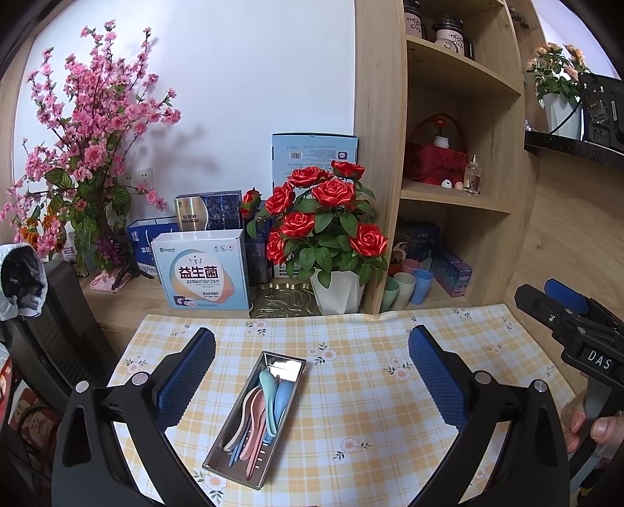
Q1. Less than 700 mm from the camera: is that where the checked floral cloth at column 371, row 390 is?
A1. Yes

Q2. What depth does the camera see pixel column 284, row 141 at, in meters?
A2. Approximately 0.686 m

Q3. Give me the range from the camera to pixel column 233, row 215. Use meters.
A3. Approximately 0.686 m

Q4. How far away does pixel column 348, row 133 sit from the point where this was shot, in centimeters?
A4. Approximately 76.2 cm

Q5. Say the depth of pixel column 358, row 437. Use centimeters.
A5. Approximately 33.7 cm

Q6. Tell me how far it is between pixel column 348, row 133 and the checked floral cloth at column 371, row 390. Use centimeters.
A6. Approximately 78.7 cm

